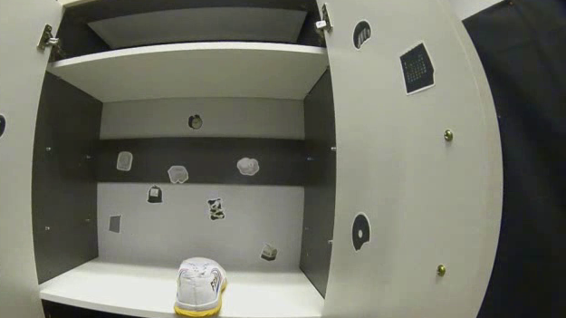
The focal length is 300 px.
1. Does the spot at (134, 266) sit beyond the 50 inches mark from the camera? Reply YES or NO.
NO
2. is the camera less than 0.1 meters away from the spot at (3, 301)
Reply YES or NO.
NO
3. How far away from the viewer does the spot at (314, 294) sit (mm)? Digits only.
450
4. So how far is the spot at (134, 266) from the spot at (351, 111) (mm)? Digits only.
554
